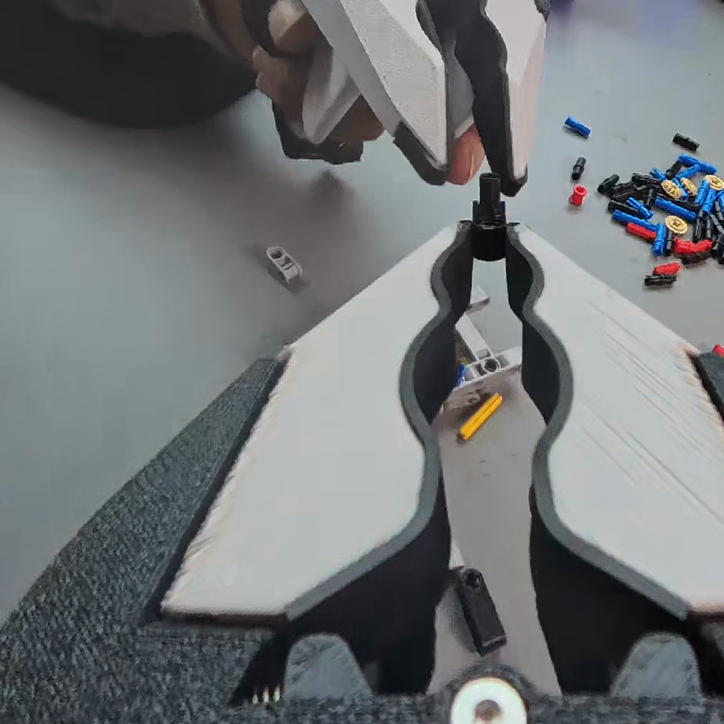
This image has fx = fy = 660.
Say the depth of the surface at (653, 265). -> Roughly 0.304 metres.
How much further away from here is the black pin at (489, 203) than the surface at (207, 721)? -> Roughly 0.083 metres.
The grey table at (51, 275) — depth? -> Roughly 0.266 metres.
